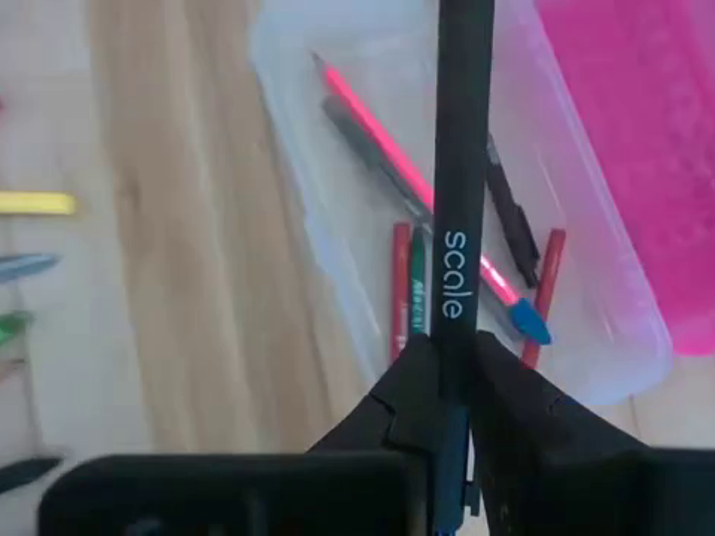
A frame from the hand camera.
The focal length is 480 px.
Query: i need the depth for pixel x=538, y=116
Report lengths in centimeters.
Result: 24.0 centimeters
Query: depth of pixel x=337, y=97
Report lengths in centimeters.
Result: 24.7 centimeters
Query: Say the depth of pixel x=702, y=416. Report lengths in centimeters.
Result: 24.1 centimeters
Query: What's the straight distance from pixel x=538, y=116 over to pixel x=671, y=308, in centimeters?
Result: 12.4 centimeters
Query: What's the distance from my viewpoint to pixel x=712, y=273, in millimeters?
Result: 249 millimeters
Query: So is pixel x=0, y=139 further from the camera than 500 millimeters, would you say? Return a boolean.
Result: false
